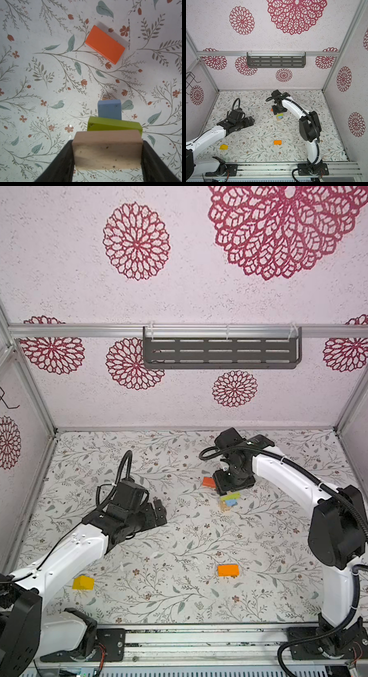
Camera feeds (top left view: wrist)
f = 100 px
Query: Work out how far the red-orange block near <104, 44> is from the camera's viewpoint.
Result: 16.0 cm
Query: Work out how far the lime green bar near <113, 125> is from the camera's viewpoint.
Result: 10.6 cm
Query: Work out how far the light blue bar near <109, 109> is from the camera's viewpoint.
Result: 11.8 cm
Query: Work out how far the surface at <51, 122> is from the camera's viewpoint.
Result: 22.1 cm
